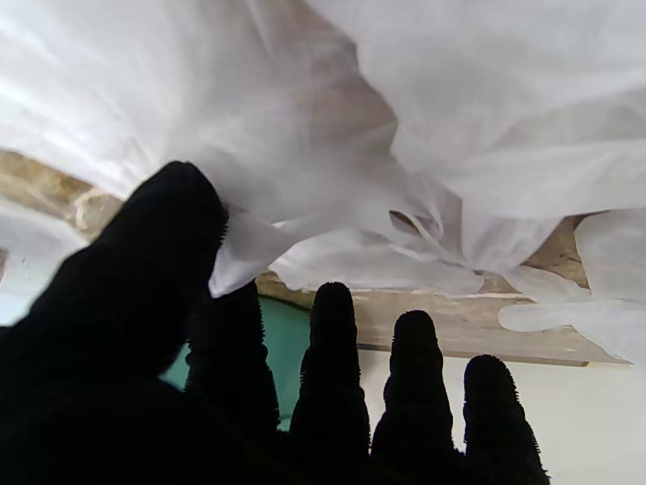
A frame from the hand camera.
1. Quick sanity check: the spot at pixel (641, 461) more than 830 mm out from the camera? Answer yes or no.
no
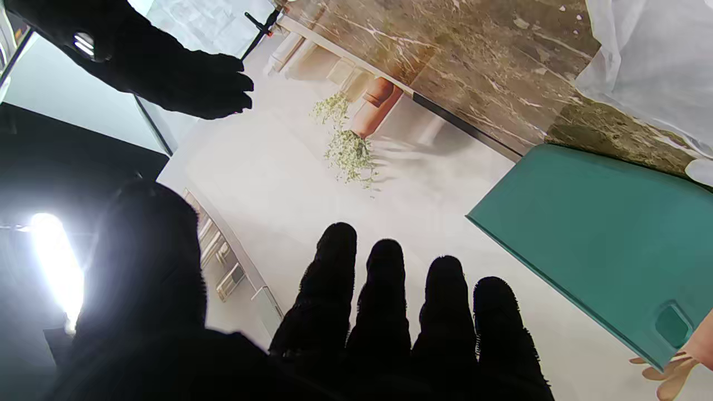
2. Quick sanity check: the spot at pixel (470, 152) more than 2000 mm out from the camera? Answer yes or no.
no
